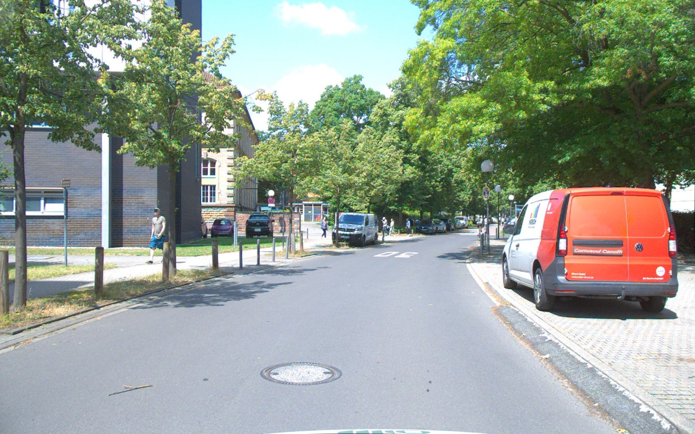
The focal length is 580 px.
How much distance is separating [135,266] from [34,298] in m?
7.32

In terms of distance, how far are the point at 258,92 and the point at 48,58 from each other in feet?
23.0

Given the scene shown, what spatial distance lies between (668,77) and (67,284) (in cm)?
1879

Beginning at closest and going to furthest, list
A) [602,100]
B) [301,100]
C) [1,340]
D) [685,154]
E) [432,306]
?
[1,340] < [432,306] < [685,154] < [602,100] < [301,100]

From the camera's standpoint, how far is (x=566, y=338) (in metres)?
6.75

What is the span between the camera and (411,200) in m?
56.4

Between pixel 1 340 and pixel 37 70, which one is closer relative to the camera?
pixel 1 340

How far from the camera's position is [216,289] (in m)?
12.6

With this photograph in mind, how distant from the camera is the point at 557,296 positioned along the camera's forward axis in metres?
8.57

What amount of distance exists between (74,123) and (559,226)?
7.44 m

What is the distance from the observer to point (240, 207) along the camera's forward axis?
60.3 meters

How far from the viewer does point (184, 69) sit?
1421cm

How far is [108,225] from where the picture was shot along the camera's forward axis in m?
26.4

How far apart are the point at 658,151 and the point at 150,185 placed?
69.4 ft

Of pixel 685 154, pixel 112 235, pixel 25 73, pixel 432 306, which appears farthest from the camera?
pixel 112 235

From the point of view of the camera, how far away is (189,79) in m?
13.7

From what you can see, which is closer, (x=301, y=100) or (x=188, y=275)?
(x=188, y=275)

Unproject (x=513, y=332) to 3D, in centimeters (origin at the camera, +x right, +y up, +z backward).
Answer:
(210, -148, -762)

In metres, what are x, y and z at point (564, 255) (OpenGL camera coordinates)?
(2.98, -0.57, -8.23)

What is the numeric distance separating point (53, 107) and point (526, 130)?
55.3 ft

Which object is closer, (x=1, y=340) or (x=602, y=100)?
(x=1, y=340)

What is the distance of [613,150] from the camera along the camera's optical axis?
19.6m

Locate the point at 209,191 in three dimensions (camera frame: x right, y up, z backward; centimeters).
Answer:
(-1345, 196, -5487)
